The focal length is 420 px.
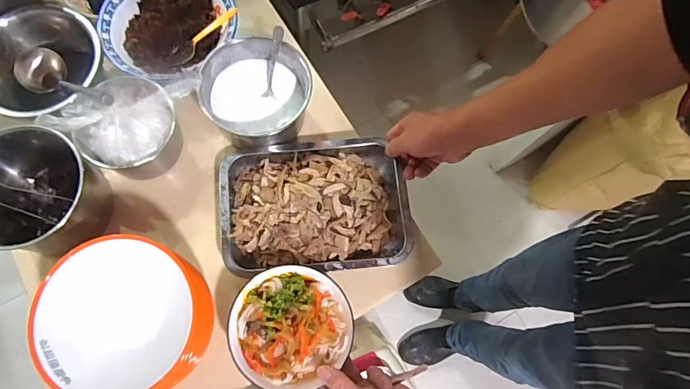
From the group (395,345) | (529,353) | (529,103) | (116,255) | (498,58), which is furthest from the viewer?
(498,58)

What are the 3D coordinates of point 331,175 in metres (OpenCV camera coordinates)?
(-0.021, -0.025, 0.588)

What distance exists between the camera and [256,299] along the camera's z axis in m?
0.501

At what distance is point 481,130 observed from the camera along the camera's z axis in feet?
1.647

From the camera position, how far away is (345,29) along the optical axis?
125.9 centimetres

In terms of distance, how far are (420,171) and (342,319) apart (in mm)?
225

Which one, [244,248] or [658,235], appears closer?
[658,235]

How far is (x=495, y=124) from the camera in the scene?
1.610ft

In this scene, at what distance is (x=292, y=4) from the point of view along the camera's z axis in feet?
3.971

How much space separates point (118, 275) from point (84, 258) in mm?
45

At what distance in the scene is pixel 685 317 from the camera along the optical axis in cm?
40.4

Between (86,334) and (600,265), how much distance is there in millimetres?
646

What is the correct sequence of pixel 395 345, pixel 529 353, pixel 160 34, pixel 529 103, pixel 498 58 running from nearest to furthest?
1. pixel 529 103
2. pixel 160 34
3. pixel 529 353
4. pixel 395 345
5. pixel 498 58

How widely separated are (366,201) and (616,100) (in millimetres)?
299

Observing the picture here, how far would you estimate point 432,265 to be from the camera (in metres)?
0.600

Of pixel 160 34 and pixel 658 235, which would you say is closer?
pixel 658 235

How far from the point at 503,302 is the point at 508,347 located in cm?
19.3

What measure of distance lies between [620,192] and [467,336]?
0.601m

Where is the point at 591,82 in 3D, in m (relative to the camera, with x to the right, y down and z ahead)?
(0.223, -0.101, 0.399)

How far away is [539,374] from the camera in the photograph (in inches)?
30.24

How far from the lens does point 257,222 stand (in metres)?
0.550

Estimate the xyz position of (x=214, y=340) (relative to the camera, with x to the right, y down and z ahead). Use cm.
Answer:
(-17.1, 19.2, 53.4)

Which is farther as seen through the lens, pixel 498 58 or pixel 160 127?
pixel 498 58
